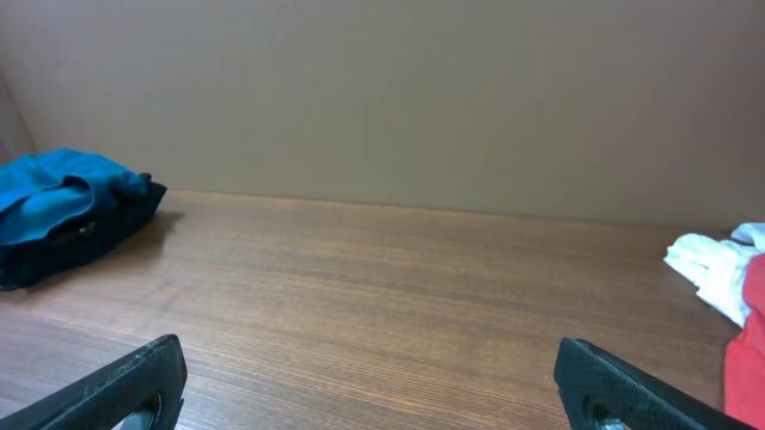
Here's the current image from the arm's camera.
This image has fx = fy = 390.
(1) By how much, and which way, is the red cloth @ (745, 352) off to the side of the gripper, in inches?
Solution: right: 12.3 in
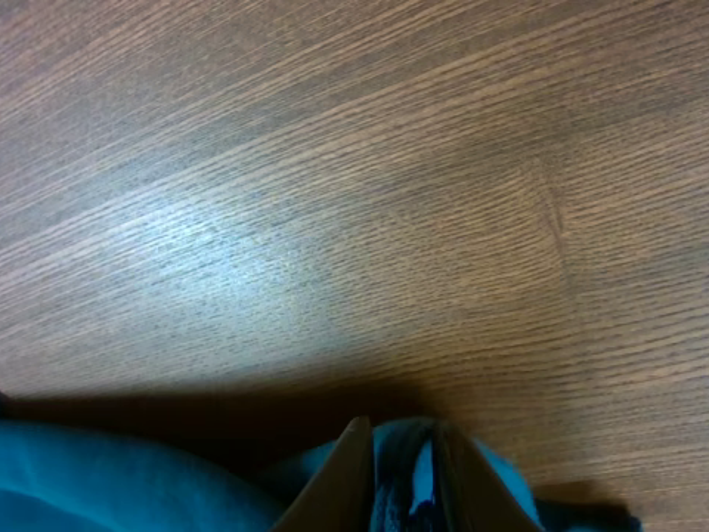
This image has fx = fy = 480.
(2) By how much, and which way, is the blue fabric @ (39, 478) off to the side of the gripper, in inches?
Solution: left: 7.5 in
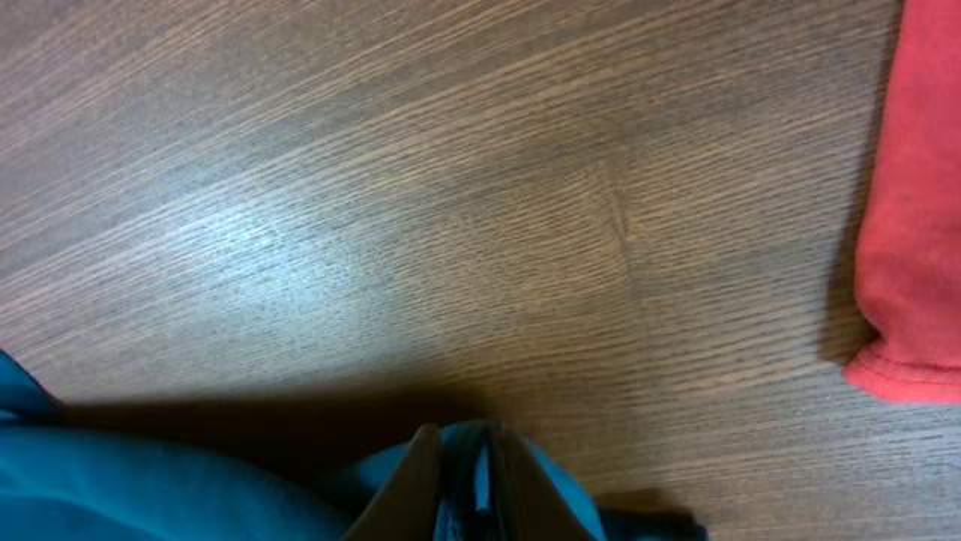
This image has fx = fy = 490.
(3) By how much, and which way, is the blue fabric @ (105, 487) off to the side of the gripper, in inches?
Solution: left: 7.1 in
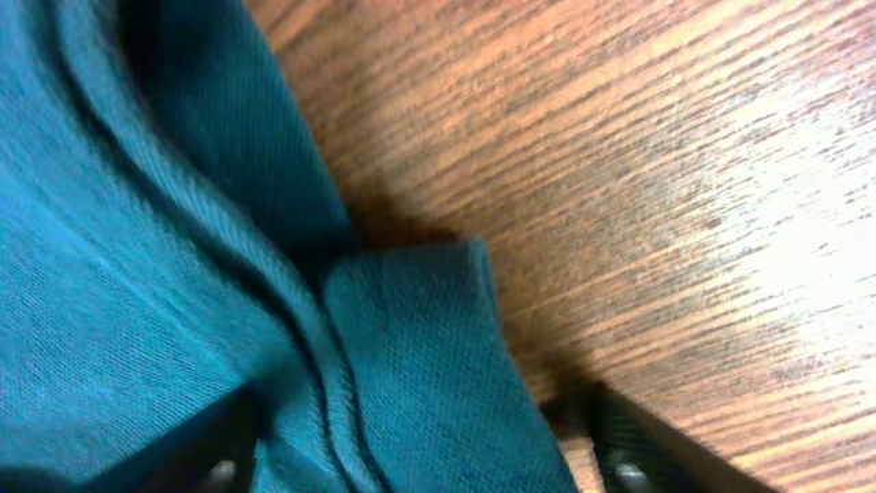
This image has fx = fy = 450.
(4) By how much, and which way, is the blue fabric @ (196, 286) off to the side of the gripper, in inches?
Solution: left: 1.7 in
